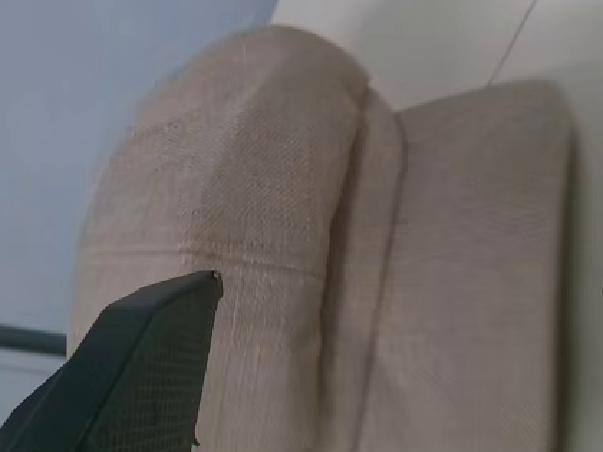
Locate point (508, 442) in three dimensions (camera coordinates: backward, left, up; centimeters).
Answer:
(-15.5, -5.9, -6.3)

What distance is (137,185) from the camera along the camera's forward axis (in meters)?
0.183

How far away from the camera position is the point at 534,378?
153 mm

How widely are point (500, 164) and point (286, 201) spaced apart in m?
0.075

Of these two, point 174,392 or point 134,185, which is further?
point 134,185

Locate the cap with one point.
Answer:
[333, 297]

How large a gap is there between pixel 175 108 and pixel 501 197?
11.1 centimetres

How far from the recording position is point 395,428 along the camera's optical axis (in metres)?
0.180

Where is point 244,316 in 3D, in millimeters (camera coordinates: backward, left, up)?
(-156, 15, -25)

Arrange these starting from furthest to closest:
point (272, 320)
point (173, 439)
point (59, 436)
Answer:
point (272, 320)
point (173, 439)
point (59, 436)

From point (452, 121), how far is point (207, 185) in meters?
0.110

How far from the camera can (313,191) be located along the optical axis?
0.571 ft

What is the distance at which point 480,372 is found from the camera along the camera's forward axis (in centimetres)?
16.4

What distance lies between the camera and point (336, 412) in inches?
7.27

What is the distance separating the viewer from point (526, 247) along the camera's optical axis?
0.167 metres

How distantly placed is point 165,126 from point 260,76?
0.115 feet

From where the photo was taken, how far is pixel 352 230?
0.193 meters

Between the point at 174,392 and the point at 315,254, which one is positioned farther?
the point at 315,254
